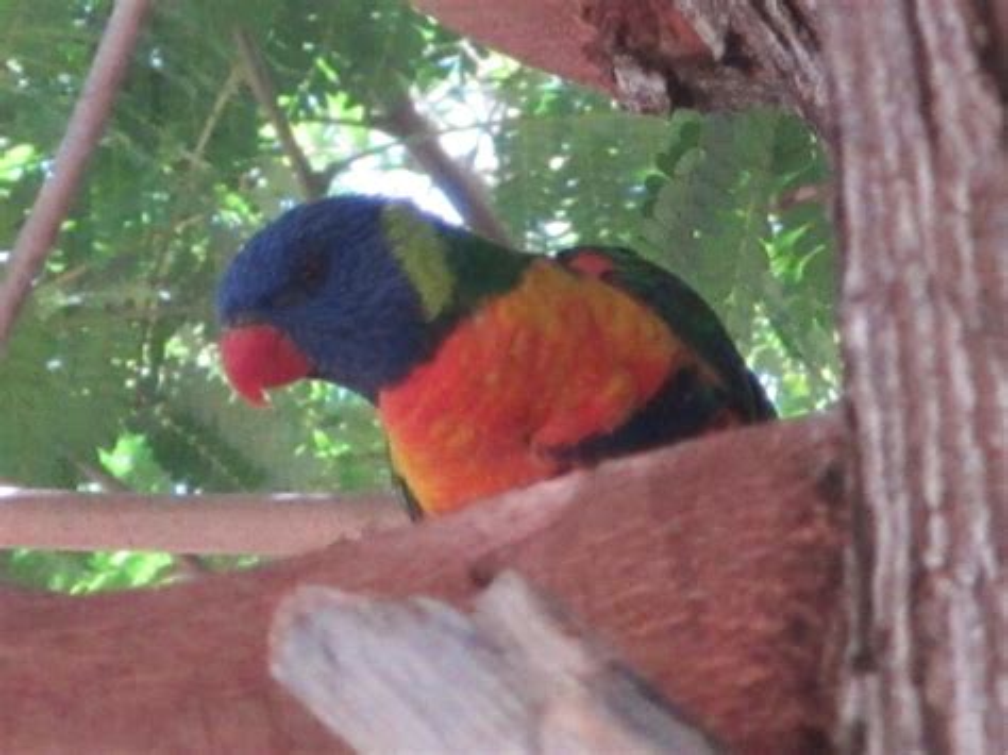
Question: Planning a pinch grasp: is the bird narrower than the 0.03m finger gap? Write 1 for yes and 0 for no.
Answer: 0

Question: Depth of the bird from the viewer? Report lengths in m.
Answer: Looks like 0.68m.

